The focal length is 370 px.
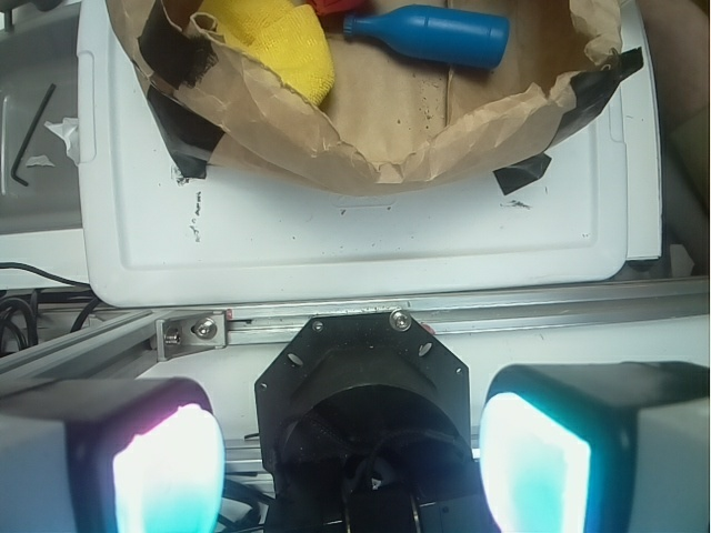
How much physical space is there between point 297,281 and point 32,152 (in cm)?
29.9

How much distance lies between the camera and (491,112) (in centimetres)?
14.4

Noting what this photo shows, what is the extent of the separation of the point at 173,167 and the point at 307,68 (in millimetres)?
117

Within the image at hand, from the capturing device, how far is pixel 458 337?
280 millimetres

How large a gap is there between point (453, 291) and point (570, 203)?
111 millimetres

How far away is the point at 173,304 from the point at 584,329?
1.044 ft

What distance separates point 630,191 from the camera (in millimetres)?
268

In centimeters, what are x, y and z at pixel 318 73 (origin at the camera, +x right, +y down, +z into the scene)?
(-1.2, -12.7, 23.2)

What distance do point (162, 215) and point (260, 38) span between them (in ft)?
0.454

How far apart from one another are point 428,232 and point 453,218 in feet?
0.071

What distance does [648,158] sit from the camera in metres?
0.267

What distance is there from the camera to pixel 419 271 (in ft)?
0.883

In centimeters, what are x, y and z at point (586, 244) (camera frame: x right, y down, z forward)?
(19.0, -2.1, 27.1)

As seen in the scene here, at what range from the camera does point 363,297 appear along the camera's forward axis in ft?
0.886

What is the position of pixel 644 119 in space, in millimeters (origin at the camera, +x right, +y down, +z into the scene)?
(243, -121, 265)

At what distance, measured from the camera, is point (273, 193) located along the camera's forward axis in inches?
10.37

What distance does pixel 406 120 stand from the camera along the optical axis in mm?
274

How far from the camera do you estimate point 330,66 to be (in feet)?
0.783
